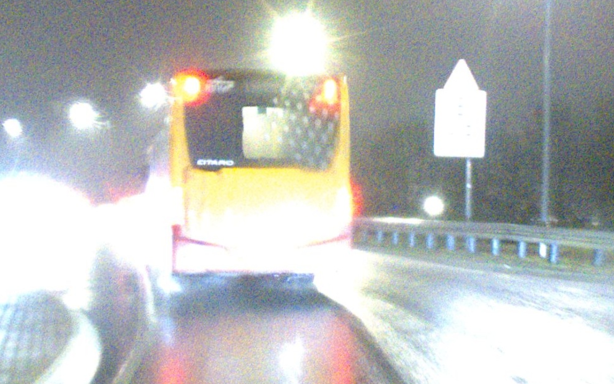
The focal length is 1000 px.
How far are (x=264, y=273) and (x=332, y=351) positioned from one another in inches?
54.2

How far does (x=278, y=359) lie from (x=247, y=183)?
7.44 ft

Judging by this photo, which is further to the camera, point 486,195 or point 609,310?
point 486,195

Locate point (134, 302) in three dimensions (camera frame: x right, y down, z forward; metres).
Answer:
(-2.43, 1.48, 14.38)

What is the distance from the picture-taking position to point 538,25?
25.0 m

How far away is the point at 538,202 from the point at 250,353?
1362 cm

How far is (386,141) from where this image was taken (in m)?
25.7

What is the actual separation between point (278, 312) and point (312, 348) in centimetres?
72

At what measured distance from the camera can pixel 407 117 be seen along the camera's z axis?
25.7 metres

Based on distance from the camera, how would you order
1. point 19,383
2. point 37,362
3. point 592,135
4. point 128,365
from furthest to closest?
point 592,135 → point 128,365 → point 37,362 → point 19,383

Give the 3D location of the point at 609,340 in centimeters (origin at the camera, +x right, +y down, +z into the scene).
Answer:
(312, 146, 1005)

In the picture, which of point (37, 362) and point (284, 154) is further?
point (284, 154)

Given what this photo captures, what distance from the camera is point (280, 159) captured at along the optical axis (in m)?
13.5

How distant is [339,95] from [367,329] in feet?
11.7

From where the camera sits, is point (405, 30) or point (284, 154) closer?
point (284, 154)

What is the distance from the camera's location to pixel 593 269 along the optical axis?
1681 cm

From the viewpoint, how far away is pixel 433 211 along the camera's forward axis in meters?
25.7

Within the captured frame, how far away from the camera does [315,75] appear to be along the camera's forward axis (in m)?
13.5

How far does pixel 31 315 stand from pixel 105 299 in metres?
3.04

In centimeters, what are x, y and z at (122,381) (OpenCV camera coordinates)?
(-149, 146, 824)

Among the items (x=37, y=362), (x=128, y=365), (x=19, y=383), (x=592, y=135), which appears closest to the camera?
(x=19, y=383)

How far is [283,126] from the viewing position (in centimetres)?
1348

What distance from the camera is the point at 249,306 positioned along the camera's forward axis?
13397 mm
